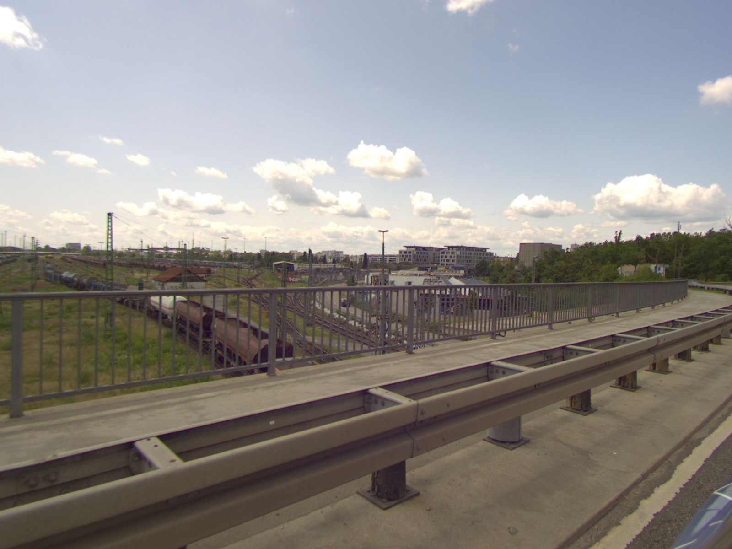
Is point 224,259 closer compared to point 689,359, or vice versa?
point 689,359

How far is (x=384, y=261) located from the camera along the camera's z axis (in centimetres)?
4242

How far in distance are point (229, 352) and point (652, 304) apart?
109 feet

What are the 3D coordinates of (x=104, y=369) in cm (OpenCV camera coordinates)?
(-2157, 755, 3741)

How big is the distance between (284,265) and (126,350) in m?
17.1

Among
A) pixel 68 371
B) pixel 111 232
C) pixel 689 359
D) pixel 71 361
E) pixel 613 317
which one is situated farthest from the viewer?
pixel 111 232

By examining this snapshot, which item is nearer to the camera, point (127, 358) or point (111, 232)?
point (127, 358)

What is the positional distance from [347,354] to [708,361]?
4227cm

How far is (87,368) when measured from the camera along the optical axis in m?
39.2

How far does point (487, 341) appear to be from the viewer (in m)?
8.18

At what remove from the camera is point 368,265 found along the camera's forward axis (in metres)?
63.4

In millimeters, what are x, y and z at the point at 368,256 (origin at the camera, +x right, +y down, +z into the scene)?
(320, -2363, 63326)

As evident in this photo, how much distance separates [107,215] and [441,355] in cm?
4004

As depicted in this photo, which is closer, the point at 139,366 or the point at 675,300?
the point at 675,300

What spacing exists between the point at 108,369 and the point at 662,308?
37.8m

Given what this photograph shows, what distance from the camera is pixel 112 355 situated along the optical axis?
139 ft

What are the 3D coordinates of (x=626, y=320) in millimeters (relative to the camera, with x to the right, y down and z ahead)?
(6960, 1191, 12202)

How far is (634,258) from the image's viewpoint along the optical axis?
7646 centimetres

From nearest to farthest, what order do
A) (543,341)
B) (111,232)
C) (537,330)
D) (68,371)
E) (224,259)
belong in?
(543,341) < (537,330) < (68,371) < (111,232) < (224,259)

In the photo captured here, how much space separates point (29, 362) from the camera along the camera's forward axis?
4102cm

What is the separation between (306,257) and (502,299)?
5998 centimetres

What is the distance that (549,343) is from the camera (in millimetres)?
8136

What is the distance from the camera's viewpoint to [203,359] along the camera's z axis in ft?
139
